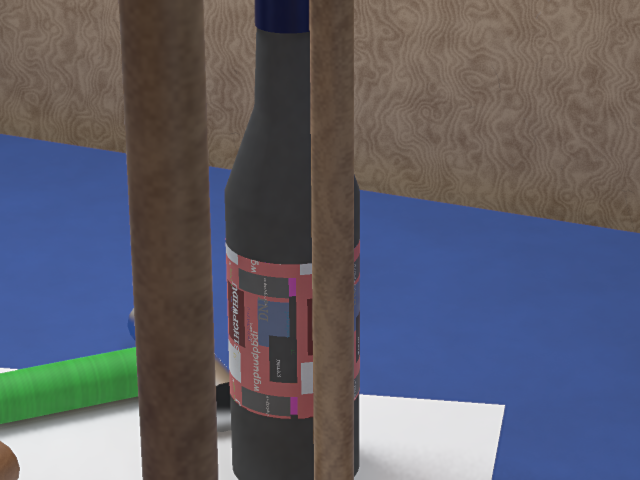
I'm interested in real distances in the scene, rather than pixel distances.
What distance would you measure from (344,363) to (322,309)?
0.03m

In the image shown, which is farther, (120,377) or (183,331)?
(120,377)

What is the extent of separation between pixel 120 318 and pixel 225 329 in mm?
61

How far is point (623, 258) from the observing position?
43.48 inches

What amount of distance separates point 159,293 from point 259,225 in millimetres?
406

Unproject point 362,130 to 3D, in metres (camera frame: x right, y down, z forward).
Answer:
(0.028, -0.073, 1.231)

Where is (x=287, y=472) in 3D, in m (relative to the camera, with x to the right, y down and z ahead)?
(-0.015, 0.105, 0.842)

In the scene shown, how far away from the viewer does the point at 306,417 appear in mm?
832

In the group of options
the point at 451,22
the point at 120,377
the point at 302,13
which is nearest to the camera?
the point at 302,13

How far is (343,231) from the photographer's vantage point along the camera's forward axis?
2.450 feet

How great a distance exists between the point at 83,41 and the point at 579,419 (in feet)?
1.75

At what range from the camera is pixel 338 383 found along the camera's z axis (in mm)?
772

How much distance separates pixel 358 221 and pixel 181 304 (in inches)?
16.86

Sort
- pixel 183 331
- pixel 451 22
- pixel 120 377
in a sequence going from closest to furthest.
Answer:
pixel 183 331 → pixel 120 377 → pixel 451 22

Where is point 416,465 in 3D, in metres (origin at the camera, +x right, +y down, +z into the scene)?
(0.045, 0.106, 0.873)

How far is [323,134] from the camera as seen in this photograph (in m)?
0.73

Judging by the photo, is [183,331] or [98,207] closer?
[183,331]

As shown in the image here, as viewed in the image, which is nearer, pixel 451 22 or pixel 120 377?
pixel 120 377

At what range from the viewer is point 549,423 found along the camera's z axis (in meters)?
0.91

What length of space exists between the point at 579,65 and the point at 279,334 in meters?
0.41

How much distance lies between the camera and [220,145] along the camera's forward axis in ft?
4.21

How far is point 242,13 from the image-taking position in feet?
4.06

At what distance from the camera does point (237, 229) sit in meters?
0.81
